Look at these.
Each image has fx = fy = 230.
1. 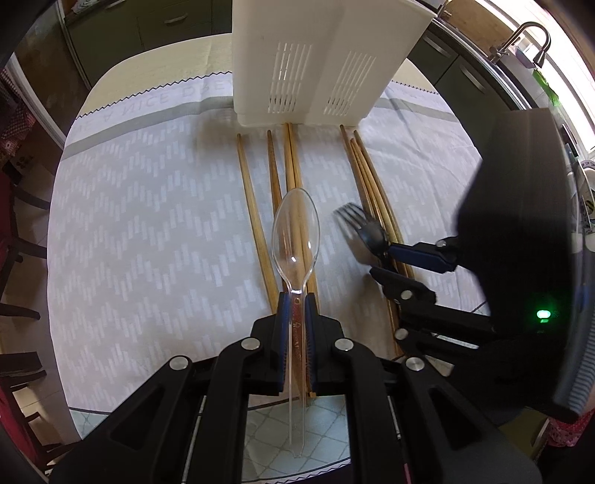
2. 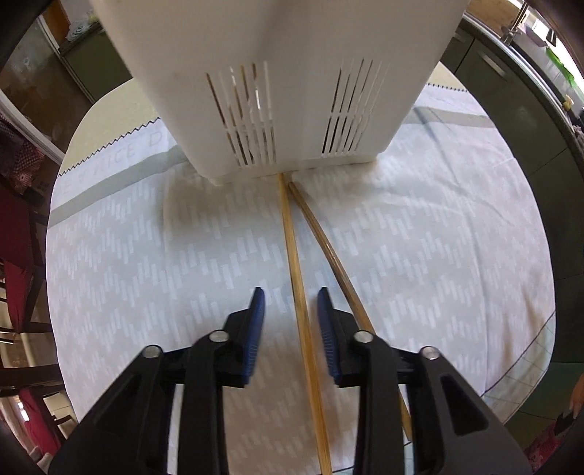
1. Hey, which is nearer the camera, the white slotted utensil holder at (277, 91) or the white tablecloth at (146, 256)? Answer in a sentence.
Out of the white slotted utensil holder at (277, 91) and the white tablecloth at (146, 256), closest to the camera is the white slotted utensil holder.
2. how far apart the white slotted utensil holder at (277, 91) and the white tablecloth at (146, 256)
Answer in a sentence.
As the crow flies, the white slotted utensil holder at (277, 91) to the white tablecloth at (146, 256) is 14.0 cm.
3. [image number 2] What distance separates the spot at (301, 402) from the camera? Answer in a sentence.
The spot at (301, 402) is at a depth of 11.8 cm.
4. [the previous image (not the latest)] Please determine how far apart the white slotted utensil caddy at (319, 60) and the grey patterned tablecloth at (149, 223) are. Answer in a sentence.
A string stretched from the white slotted utensil caddy at (319, 60) to the grey patterned tablecloth at (149, 223) would measure 18.4 cm.
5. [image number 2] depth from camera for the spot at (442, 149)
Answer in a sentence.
The spot at (442, 149) sits 16.6 cm from the camera.
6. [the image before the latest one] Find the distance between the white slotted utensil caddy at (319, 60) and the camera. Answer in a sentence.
Seen from the camera, the white slotted utensil caddy at (319, 60) lies at a depth of 12.8 cm.
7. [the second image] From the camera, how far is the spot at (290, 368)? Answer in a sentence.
The spot at (290, 368) sits 12.5 cm from the camera.
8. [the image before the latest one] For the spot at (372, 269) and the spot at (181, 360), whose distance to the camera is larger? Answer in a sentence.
Given the spot at (372, 269) and the spot at (181, 360), the farther one from the lens is the spot at (372, 269).
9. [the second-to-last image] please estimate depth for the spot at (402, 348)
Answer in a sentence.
The depth of the spot at (402, 348) is 10.3 cm.
